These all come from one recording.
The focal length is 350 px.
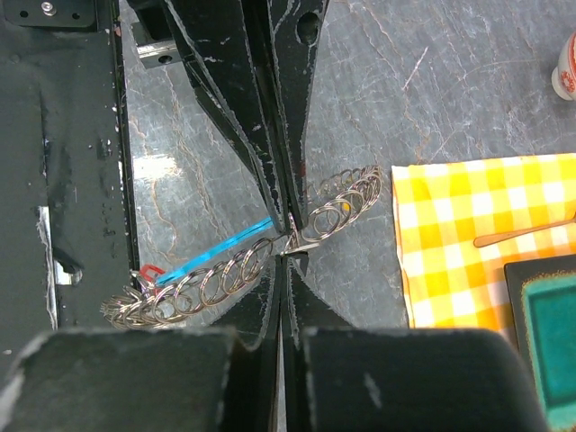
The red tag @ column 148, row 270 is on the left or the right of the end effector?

left

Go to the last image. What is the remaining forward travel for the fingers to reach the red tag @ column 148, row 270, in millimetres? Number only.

85

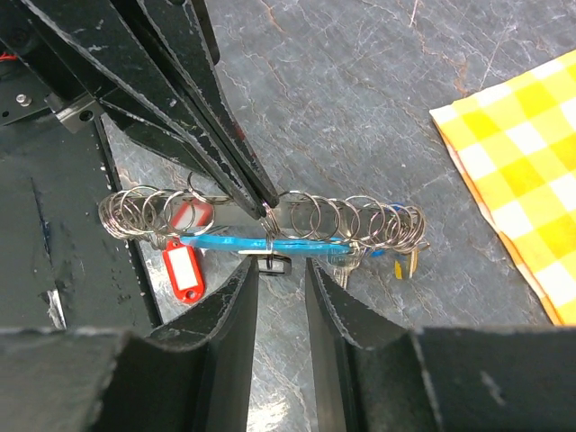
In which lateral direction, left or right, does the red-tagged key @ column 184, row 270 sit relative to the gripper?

left

